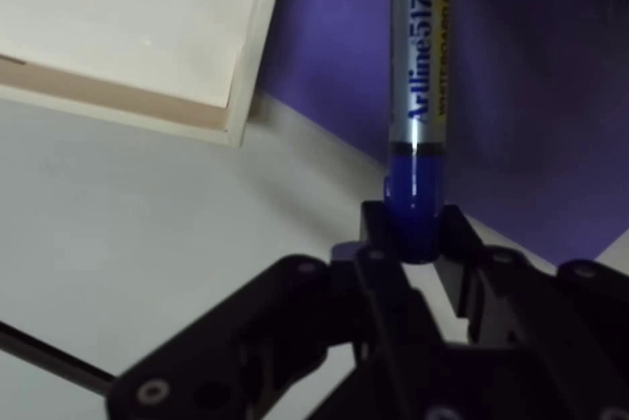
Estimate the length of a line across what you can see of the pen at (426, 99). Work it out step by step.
Physical size ≈ 1.7 cm
Endpoints: (390, 99), (446, 100)
Size in the image = √((446 - 390)² + (100 - 99)²) = 56 px
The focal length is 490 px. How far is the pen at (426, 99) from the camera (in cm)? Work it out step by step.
Depth = focal length × physical size / size in the image = 490 × 1.7 / 56 = 14.9 cm
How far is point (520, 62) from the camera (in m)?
0.223
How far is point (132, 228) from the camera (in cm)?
24.6
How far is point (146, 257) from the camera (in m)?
0.256
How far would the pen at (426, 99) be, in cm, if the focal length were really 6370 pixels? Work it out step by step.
Depth = focal length × physical size / size in the image = 6370 × 1.7 / 56 = 193.4 cm
